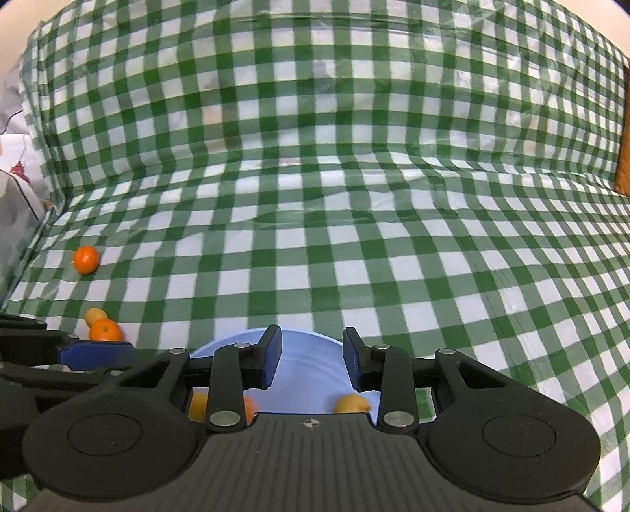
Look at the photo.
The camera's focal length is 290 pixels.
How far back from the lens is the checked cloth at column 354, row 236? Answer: roughly 344 millimeters
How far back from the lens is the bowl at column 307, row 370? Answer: roughly 235 millimeters
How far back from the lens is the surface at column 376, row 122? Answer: roughly 451 millimeters
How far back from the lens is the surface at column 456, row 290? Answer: roughly 292 millimeters
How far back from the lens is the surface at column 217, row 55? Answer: roughly 356 millimeters
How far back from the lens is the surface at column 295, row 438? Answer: roughly 52 millimeters
